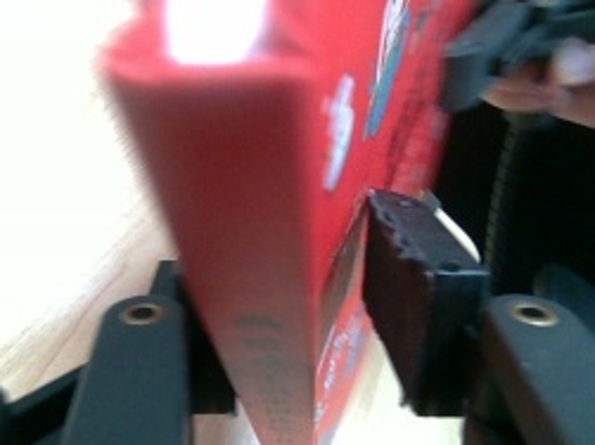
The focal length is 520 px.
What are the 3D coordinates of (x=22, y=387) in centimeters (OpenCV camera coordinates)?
(-11.8, 7.1, 21.0)

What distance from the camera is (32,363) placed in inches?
8.58

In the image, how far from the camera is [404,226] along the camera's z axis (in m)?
0.096

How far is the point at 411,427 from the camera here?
35.3cm

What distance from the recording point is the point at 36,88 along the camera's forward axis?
0.306 meters

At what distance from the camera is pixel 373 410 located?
0.338 metres

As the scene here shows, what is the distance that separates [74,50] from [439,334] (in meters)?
0.347

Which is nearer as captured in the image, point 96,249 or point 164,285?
point 164,285

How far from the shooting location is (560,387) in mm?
63

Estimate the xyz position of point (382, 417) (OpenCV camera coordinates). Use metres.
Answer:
(0.055, 0.127, 0.339)

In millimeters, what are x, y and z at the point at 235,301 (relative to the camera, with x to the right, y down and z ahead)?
(-8, 10, 66)

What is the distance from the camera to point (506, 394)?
0.069m

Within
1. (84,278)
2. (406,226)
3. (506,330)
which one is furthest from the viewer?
(84,278)

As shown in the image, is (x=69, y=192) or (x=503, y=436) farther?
(x=69, y=192)

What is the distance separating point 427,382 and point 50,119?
0.947ft

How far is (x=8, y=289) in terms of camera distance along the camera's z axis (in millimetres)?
229

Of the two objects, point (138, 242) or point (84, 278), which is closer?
point (84, 278)

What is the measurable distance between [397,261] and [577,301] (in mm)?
421

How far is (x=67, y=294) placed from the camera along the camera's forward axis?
0.247 metres

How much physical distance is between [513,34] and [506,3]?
0.014 meters

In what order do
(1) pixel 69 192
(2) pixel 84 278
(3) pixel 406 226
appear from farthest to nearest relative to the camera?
1. (1) pixel 69 192
2. (2) pixel 84 278
3. (3) pixel 406 226

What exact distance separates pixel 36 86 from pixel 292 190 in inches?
12.39
